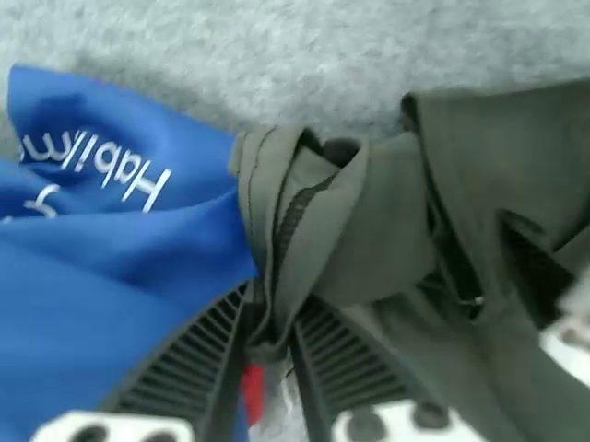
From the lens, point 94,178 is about 7.6 inches away.
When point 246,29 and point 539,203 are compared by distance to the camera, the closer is point 539,203.
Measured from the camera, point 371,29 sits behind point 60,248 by 3.5 inches.
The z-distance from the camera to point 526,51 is 8.3 inches.
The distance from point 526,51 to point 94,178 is 8.6 inches.
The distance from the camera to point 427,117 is 7.3 inches.
